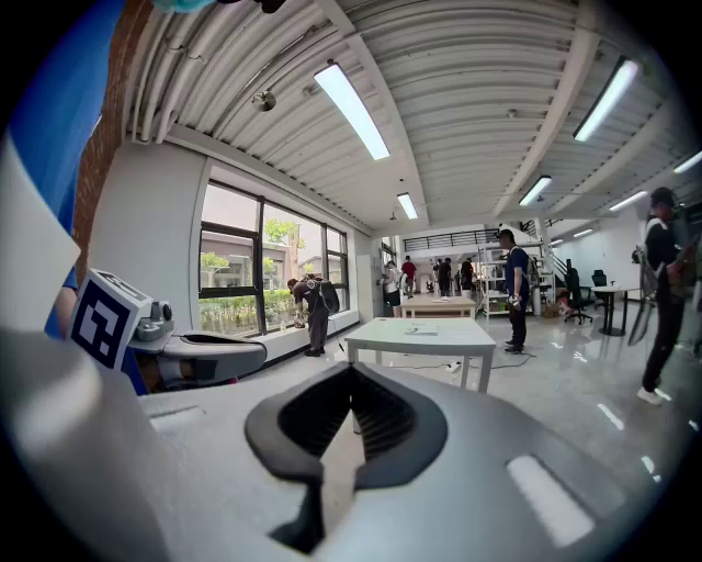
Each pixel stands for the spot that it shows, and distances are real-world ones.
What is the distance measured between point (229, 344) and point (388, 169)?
9.987 feet

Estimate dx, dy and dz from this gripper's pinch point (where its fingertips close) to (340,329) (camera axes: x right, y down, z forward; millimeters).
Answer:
(-239, 1080, 3750)

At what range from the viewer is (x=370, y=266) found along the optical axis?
4.388 meters

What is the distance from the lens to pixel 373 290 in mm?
4493

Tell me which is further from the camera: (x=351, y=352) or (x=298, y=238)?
(x=298, y=238)

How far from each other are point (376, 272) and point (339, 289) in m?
1.207

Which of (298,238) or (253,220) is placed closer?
(253,220)

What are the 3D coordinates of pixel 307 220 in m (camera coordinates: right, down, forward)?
(-0.952, -1.373, 3.457)

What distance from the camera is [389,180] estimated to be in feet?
8.892

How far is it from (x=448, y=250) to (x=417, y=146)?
13.003ft

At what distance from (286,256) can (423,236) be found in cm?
465.5

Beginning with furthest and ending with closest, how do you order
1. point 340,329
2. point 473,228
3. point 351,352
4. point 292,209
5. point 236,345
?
point 473,228 > point 340,329 > point 292,209 > point 351,352 > point 236,345

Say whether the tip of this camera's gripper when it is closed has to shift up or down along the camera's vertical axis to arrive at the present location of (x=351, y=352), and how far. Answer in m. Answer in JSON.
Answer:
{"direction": "down", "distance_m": 0.385}

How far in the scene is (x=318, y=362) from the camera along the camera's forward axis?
7.496 ft

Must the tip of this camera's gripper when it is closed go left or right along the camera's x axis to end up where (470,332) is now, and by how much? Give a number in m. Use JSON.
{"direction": "right", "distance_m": 0.705}

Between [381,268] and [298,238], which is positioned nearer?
[298,238]

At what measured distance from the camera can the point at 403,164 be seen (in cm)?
222.4

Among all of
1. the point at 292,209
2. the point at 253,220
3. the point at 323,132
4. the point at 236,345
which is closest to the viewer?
the point at 236,345

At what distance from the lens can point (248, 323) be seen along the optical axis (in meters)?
2.290

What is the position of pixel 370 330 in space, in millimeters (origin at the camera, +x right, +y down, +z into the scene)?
(130, 329, 1090)

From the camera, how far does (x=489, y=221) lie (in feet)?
12.643

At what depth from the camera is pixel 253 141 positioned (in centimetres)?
152.3

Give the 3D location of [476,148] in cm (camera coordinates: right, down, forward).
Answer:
(181.7, -193.5, 165.2)

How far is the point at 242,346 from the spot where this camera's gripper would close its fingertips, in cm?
11.0

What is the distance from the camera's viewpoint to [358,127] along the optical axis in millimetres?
1279

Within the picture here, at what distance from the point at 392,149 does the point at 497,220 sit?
162.41 inches

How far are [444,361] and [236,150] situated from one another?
393.9 centimetres
